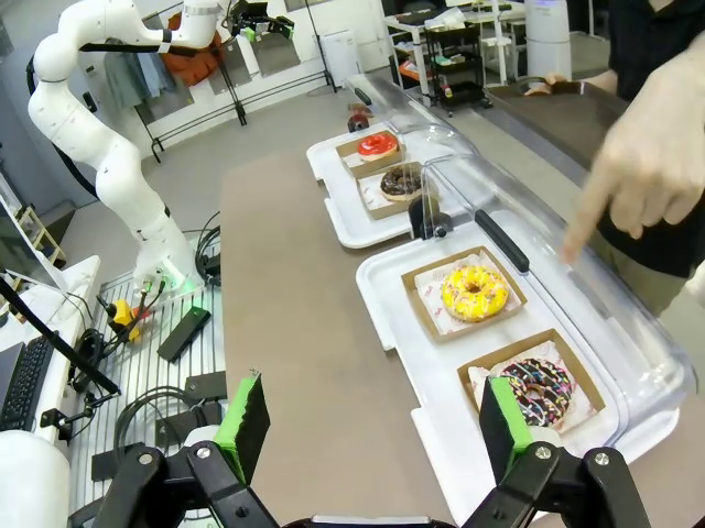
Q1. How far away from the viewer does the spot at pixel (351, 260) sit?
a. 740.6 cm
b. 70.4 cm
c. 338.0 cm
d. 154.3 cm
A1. b. 70.4 cm

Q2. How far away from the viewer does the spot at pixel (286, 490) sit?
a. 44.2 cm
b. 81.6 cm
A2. a. 44.2 cm

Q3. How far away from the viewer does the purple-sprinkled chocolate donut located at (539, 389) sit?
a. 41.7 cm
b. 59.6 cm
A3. a. 41.7 cm

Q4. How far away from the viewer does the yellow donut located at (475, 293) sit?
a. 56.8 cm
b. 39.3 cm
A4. a. 56.8 cm

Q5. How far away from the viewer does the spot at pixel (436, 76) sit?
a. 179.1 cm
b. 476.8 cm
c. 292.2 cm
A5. c. 292.2 cm

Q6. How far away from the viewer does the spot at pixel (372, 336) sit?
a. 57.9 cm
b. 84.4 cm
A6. a. 57.9 cm

